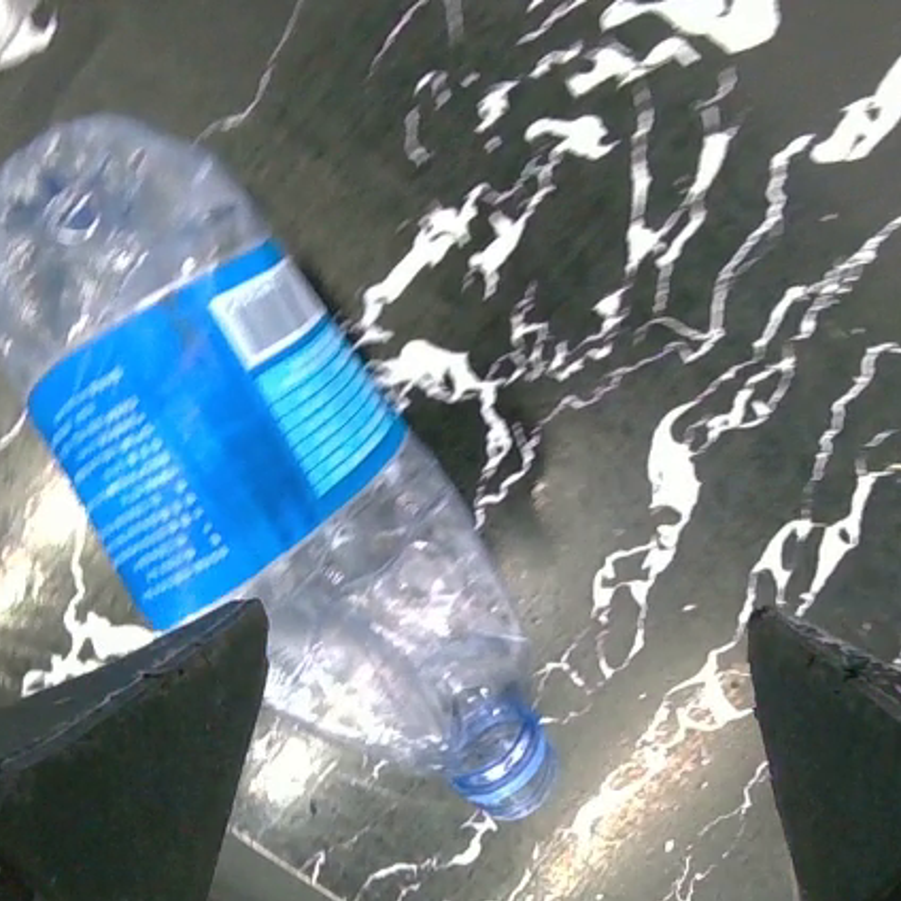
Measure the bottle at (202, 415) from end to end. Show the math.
Real size: about 19.8 cm
Edges: (18, 154), (479, 807)
Size in the image = sqrt((479 - 18)^2 + (807 - 154)^2) = 799 px
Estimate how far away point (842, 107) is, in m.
0.24
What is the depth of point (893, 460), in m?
0.27
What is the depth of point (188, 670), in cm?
11.4
